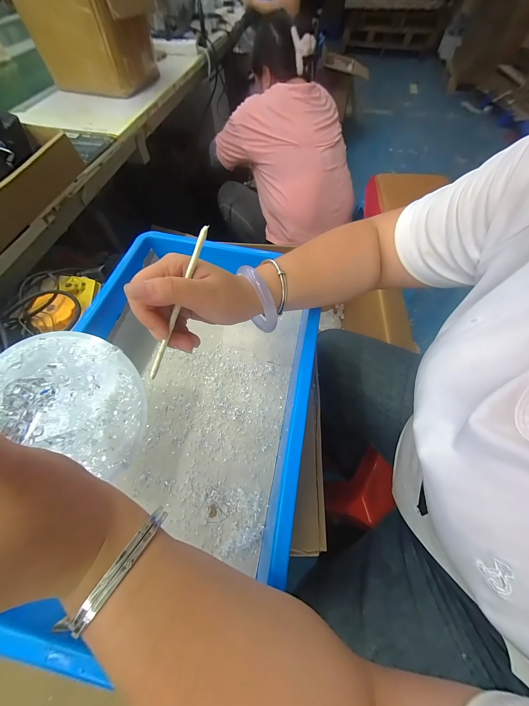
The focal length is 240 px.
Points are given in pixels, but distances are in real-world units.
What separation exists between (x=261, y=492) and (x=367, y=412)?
0.949 ft

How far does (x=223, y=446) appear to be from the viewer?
29.4cm

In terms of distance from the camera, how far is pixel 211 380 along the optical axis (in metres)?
0.336

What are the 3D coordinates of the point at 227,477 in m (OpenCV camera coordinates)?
(-0.043, 0.148, 0.280)

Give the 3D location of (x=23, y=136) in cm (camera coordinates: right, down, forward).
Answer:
(-40.6, -36.3, 39.7)

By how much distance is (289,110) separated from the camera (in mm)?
768

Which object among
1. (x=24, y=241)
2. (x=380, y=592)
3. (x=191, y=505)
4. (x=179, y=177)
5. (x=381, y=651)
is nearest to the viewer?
(x=191, y=505)

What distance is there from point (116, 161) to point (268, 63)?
2.103 feet

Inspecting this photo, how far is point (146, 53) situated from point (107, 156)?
374mm

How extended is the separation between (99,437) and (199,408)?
0.141m

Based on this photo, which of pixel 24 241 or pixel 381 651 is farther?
pixel 24 241

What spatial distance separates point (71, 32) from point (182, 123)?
65.7 cm

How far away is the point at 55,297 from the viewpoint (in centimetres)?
34.4

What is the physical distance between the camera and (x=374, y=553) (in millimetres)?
382

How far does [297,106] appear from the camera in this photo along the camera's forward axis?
77.0cm

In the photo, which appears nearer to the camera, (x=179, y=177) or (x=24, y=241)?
(x=24, y=241)

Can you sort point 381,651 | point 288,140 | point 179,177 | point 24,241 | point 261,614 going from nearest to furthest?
point 261,614
point 381,651
point 24,241
point 288,140
point 179,177

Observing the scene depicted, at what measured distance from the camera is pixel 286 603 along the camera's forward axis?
15.1 cm

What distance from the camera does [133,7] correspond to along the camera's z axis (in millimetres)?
520

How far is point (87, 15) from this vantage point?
19.70 inches

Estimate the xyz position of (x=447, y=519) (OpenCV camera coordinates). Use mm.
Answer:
(134, 122, 173)

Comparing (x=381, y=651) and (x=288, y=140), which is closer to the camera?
(x=381, y=651)

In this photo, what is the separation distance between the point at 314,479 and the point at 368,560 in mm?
234
